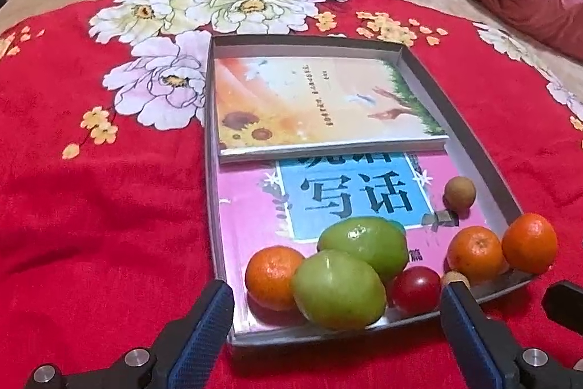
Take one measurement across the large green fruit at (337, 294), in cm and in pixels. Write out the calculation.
Real size ≈ 3.7 cm
Edges: (324, 326), (354, 257)
Apparent size = √((354 - 324)² + (326 - 257)²) = 75 px
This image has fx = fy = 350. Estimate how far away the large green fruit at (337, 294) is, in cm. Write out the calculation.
Distance = focal length × real size / apparent size = 350 × 3.7 / 75 = 17.3 cm
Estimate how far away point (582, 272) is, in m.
0.26
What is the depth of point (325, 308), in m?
0.16
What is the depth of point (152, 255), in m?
0.20
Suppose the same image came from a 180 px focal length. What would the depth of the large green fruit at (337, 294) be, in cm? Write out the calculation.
Distance = focal length × real size / apparent size = 180 × 3.7 / 75 = 8.9 cm
